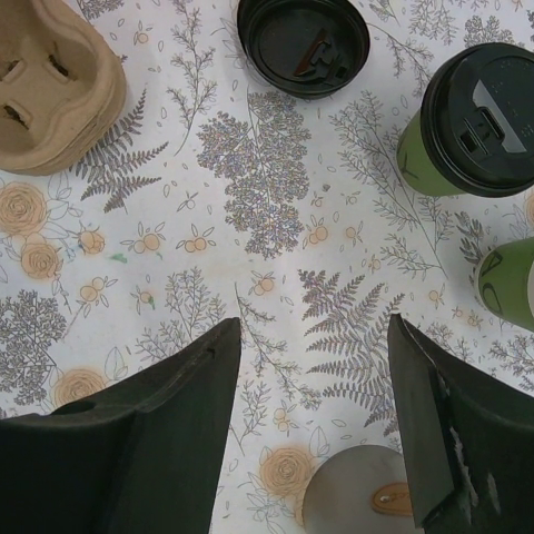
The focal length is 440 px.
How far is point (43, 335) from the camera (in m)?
0.33
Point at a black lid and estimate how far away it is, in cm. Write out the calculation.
Position in the image: (494, 110)
Edges: (494, 43), (494, 196)
Size in the image = 196 - 43 = 153 px
Physical size ≈ 8.6 cm
Depth = focal length × physical size / size in the image = 440 × 8.6 / 153 = 24.7 cm
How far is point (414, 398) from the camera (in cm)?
11.1
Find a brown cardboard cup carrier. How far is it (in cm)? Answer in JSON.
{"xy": [42, 77], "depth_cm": 29.8}
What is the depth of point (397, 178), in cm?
36.3
